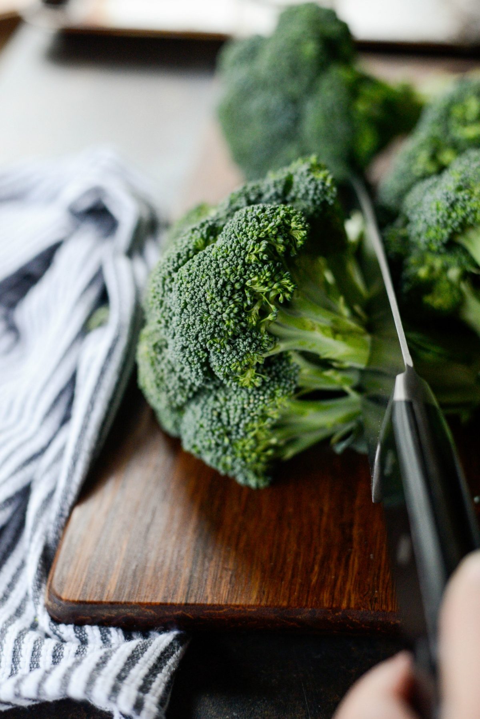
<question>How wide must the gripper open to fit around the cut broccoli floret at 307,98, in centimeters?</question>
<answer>11.3 centimeters</answer>
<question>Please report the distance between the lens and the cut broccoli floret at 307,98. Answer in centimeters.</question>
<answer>48.7 centimeters</answer>
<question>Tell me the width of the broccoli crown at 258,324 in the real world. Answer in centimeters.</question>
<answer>13.7 centimeters</answer>
